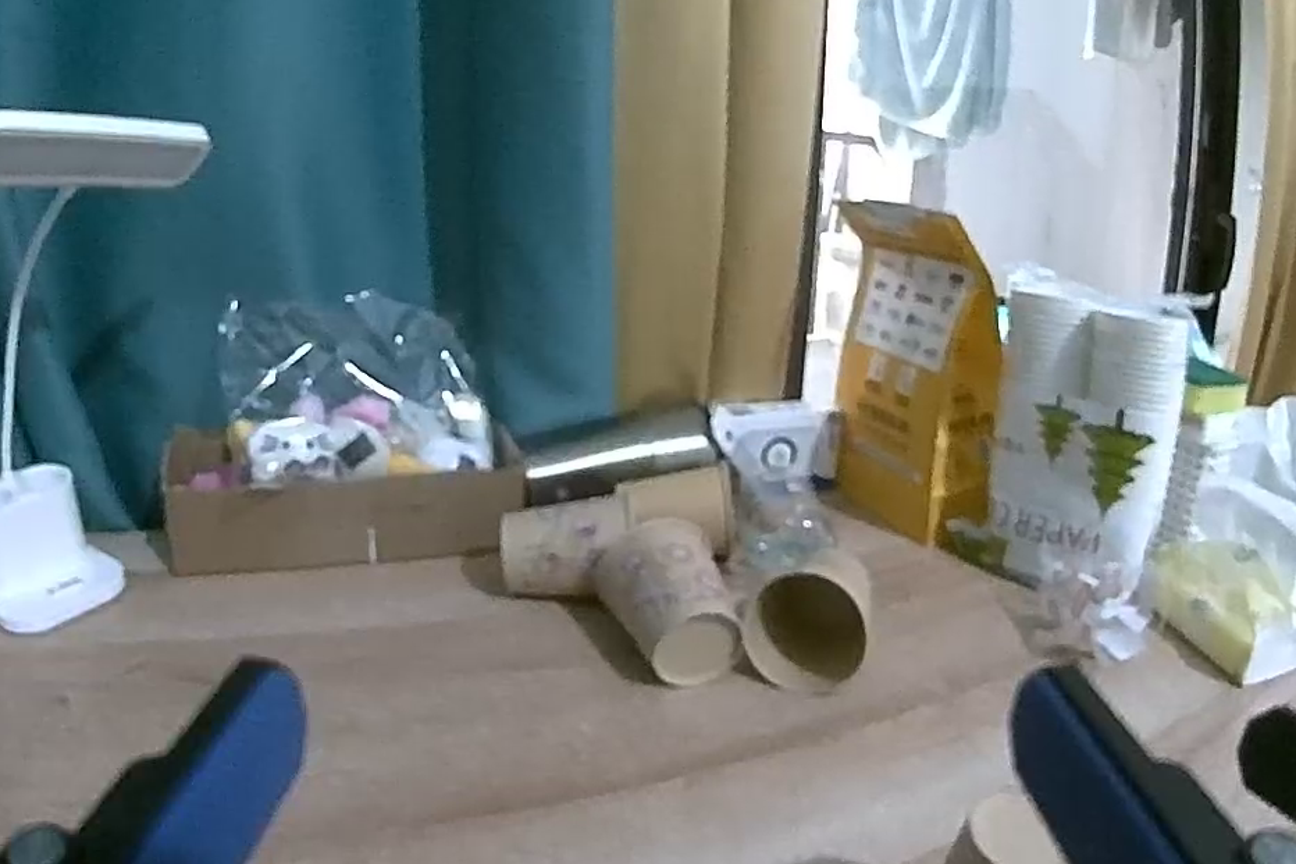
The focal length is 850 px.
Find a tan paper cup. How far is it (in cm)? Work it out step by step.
Position in the image: (659, 578)
Endpoints: (637, 527), (699, 684)
Size in the image = √((699 - 637)² + (684 - 527)²) = 169 px
Physical size ≈ 9.9 cm
Distance = focal length · physical size / size in the image = 850 · 9.9 / 169 = 49.8 cm
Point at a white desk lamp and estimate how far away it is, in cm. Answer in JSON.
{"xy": [34, 572], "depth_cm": 44.3}
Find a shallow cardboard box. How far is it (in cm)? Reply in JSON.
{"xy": [405, 515], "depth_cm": 56.8}
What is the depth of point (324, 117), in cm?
56.1
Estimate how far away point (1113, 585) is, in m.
0.516
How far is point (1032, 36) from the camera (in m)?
1.547
